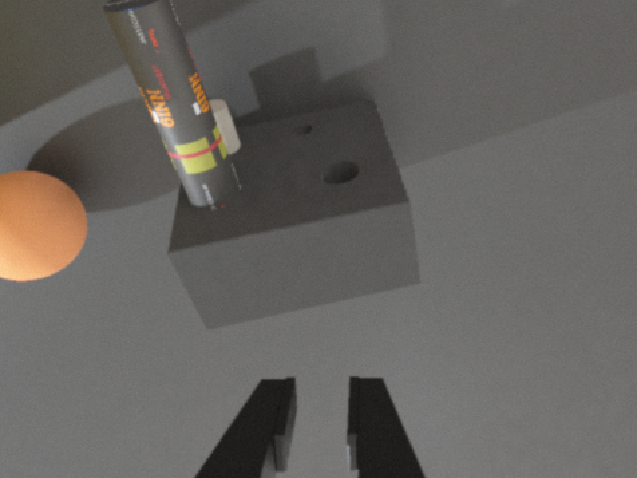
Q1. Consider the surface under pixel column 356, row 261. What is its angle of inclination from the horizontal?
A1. about 0 degrees

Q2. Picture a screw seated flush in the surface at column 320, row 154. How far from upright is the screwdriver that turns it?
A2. about 90 degrees

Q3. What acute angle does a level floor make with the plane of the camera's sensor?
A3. about 41 degrees

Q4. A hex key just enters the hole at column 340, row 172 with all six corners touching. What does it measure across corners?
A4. about 0.014 metres

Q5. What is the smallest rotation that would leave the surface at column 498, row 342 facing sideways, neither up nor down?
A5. about 90 degrees

